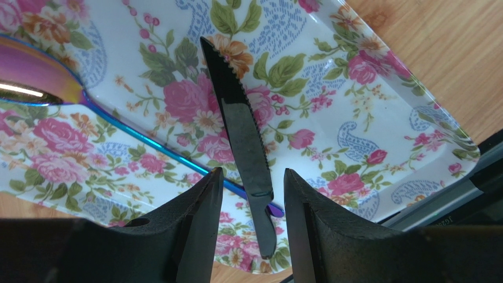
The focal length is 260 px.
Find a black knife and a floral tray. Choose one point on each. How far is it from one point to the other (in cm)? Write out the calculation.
Black knife: pixel (245, 141), depth ≈ 14.4 cm
Floral tray: pixel (378, 118), depth ≈ 14.7 cm
Gap in the image plane ≈ 7.8 cm
Depth gap = 14.7 - 14.4 = 0.3 cm
Distance = √(gap in the image plane² + depth gap²) = √(7.8² + 0.3²) = 7.8 cm
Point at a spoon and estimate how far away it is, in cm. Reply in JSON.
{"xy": [35, 76], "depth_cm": 11.2}
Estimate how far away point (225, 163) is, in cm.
17.0
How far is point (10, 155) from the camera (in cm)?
16.7
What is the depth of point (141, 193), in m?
0.192
